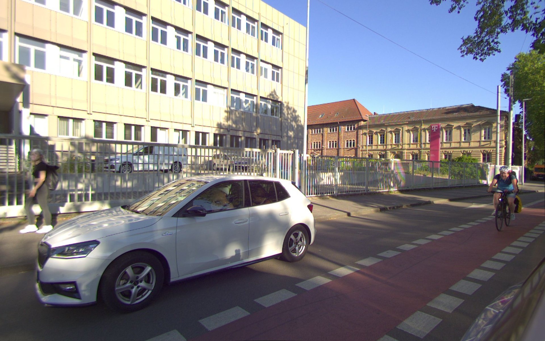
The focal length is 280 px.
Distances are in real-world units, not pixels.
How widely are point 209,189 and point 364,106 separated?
2724 inches

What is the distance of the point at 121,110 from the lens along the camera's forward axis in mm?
24546

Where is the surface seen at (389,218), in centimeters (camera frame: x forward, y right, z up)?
(877, 375, -153)

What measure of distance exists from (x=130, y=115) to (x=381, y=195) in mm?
21781

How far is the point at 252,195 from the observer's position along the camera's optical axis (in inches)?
166

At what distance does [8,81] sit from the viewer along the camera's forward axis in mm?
12218

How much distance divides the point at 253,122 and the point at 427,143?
116ft

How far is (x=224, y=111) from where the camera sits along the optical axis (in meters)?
32.6

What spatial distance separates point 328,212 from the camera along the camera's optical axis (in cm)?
934

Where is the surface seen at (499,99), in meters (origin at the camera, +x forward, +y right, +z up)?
(35.65, 29.17, 8.18)

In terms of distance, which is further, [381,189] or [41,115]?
[41,115]

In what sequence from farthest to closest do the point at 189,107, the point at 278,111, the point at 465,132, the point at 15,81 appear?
1. the point at 465,132
2. the point at 278,111
3. the point at 189,107
4. the point at 15,81

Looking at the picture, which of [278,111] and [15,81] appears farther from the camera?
[278,111]

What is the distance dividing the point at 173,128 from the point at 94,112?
7132mm

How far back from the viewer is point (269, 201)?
4.58 metres

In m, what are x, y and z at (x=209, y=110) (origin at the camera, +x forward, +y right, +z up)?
(31.05, -6.59, 6.04)

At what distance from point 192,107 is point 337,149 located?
142 feet

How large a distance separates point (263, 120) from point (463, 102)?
3999cm

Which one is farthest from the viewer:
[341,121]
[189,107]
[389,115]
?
[341,121]

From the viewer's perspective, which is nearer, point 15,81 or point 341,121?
point 15,81

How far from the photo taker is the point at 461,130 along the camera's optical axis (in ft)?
159

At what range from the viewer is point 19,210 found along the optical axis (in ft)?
22.1

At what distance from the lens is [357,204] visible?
1132cm
